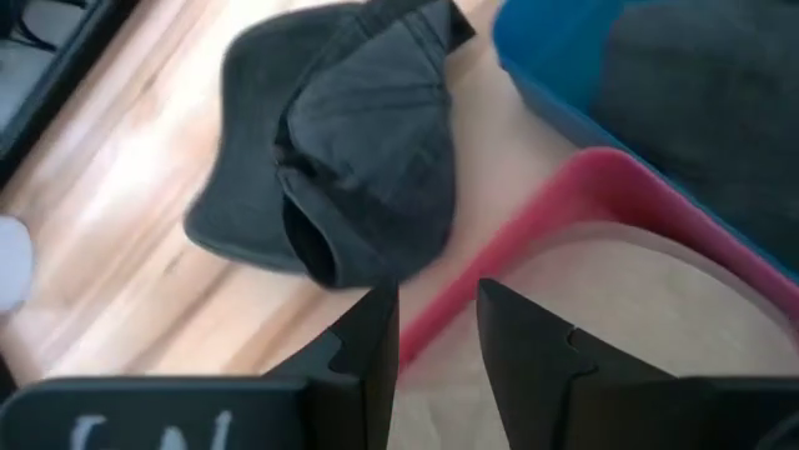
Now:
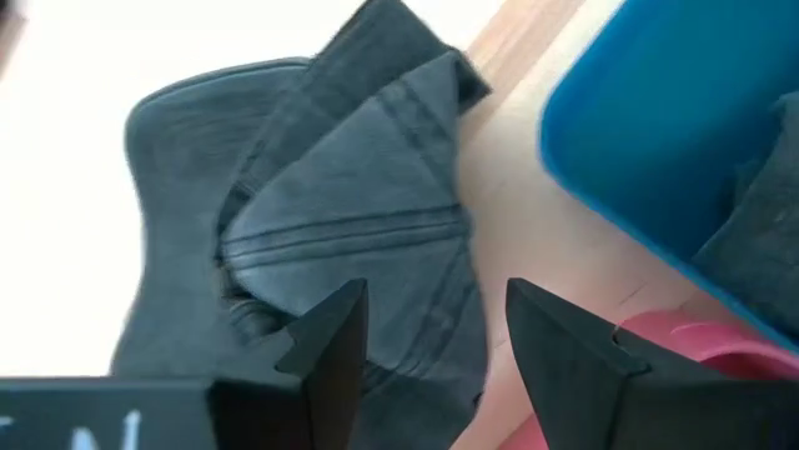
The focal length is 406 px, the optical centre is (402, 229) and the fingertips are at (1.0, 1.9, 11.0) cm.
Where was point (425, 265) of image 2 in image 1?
[418, 119]
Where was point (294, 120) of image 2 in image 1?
[346, 40]
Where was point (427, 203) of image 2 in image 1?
[424, 80]
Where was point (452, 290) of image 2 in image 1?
[434, 139]
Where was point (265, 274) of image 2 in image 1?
[314, 127]
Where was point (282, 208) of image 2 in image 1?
[334, 82]
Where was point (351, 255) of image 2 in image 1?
[372, 110]
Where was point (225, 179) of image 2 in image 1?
[290, 88]
